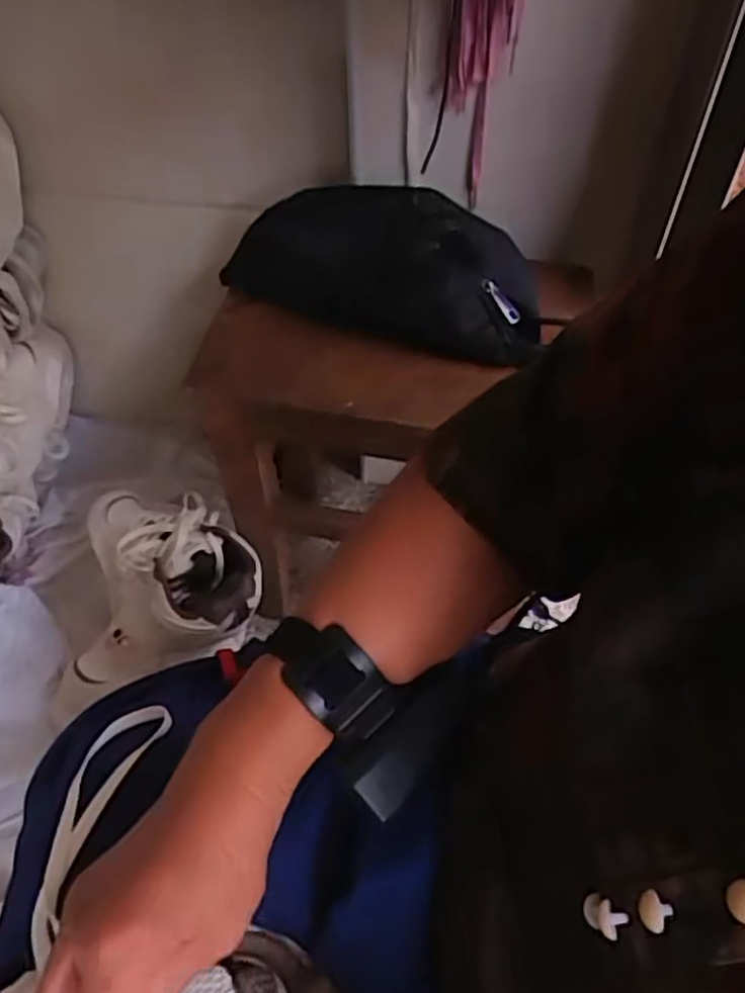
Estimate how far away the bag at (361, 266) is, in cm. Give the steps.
Endpoints: (234, 250), (541, 333)
Physical size ~ 27.6 cm
Size in pixels = sqrt((541 - 234)**2 + (333 - 250)**2) = 318 px
Focal length ~ 750 px
Distance from the camera = focal length * physical size / size in pixels = 750 * 27.6 / 318 = 65.1 cm
